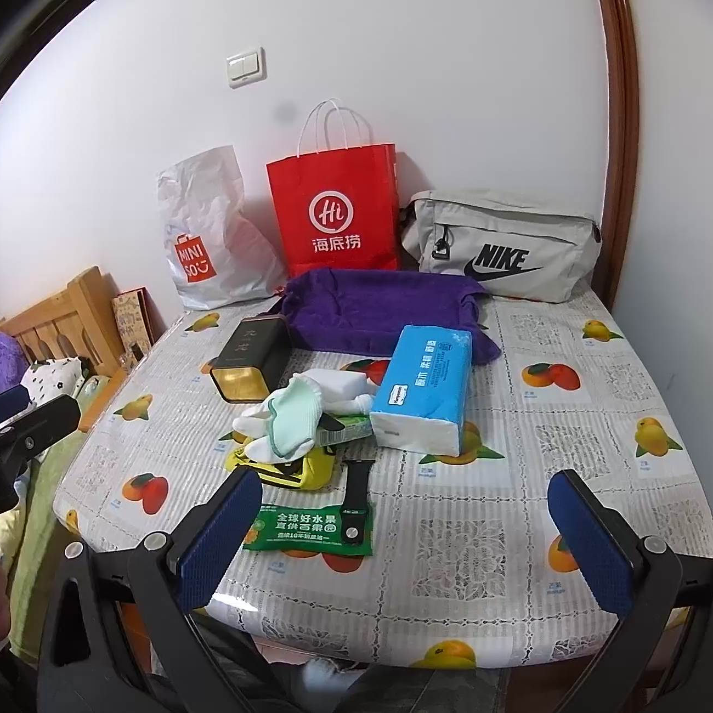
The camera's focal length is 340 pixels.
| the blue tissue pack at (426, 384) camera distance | 34.5 centimetres |
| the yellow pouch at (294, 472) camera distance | 30.2 centimetres |
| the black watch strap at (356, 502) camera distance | 30.3 centimetres |
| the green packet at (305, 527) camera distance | 28.5 centimetres |
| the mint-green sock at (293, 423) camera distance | 30.6 centimetres |
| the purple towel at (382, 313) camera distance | 56.4 centimetres |
